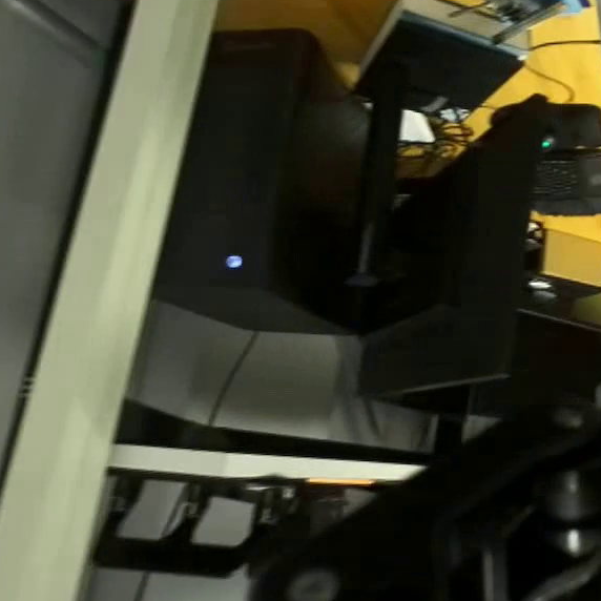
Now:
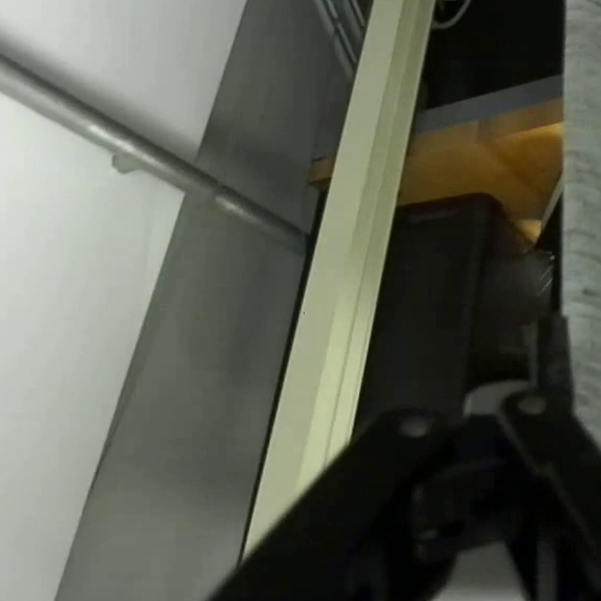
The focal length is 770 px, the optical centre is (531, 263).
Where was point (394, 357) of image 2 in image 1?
[201, 189]
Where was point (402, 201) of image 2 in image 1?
[217, 28]
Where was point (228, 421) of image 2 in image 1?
[10, 240]
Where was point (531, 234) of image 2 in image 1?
[348, 79]
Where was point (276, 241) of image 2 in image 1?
[66, 50]
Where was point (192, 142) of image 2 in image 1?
out of view
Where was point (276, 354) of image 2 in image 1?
[65, 176]
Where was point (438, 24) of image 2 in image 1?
out of view
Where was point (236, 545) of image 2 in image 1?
[19, 366]
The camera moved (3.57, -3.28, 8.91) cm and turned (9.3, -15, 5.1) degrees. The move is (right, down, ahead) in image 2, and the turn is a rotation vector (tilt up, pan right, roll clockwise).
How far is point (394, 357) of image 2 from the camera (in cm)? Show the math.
In image 1: (201, 189)
Lens distortion: small
Corrected for the turn = (201, 189) rotated by (-9.3, 15, -5.1) degrees = (421, 335)
Parallax in x = 421 - 394 = 27 px
Pixels from centre = 421 - 531 = -110 px
Depth = (focal length · move right - pixels from centre · move ahead) / parallax = (770 · 3.57 - (-110) · 8.91) / 27 = (2748.9 - (-980.1)) / 27 = 3729 / 27 = 138.1 cm
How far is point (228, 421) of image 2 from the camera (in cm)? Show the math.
In image 1: (10, 240)
Lens distortion: small
Corrected for the turn = (10, 240) rotated by (-9.3, 15, -5.1) degrees = (266, 394)
Parallax in x = 266 - 228 = 38 px
Pixels from centre = 266 - 531 = -265 px
Depth = (focal length · move right - pixels from centre · move ahead) / parallax = (770 · 3.57 - (-265) · 8.91) / 38 = (2748.9 - (-2361.15)) / 38 = 5110.05 / 38 = 134.5 cm
